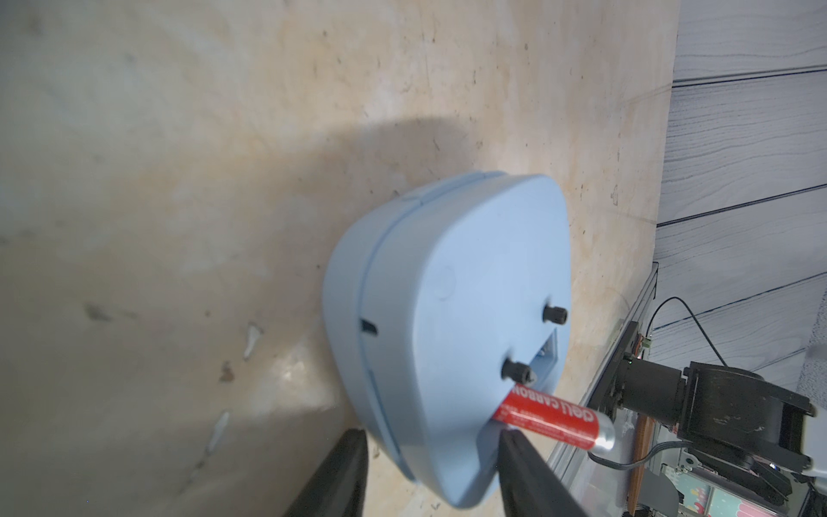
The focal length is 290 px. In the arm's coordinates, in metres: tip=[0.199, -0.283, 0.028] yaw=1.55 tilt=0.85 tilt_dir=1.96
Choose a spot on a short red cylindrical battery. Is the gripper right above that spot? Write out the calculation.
Short red cylindrical battery: at (550, 418)
Where the gripper would land: (422, 436)
Offset right in the picture ≈ 0.024 m
Offset up in the picture ≈ 0.010 m
Picture right, in the arm's axes = (cos(yaw), sin(yaw)) = (cos(1.55), sin(1.55)) = (0.021, 1.000)
Picture up, in the arm's axes = (-sin(yaw), cos(yaw)) = (-1.000, 0.021)
Move = offset right * picture right + offset up * picture up = 0.024 * (0.021, 1.000) + 0.010 * (-1.000, 0.021) = (-0.009, 0.024) m
Target = tip + move = (0.199, -0.283) + (-0.009, 0.024) = (0.190, -0.259) m
Length of the move = sqrt((-0.009)^2 + 0.024^2) = 0.026 m
Lined up (within 0.02 m)? 0.026 >= 0.02, so no
